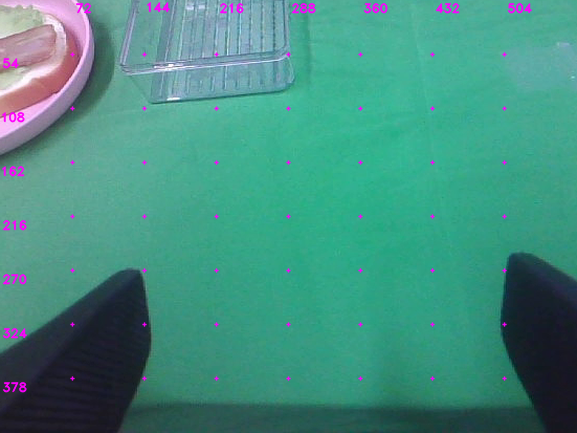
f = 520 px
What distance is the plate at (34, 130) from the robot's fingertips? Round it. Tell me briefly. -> Roughly 37 centimetres.
